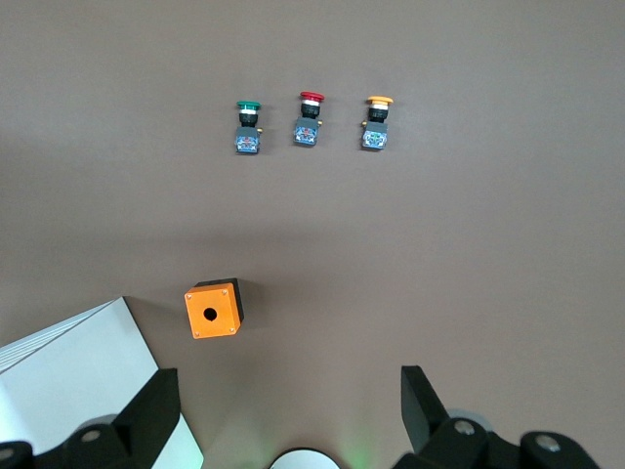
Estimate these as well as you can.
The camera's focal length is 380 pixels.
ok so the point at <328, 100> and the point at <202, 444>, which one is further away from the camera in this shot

The point at <202, 444>

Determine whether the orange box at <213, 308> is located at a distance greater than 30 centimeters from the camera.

Yep

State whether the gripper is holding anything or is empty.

The gripper is open and empty.

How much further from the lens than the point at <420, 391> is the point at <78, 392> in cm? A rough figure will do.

37 centimeters

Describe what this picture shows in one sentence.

Three push-button switches with green, red and yellow caps lie in a row on a plain grey-brown surface, with an orange and black box below them, a white object at the lower left, and black gripper parts at the bottom edge.

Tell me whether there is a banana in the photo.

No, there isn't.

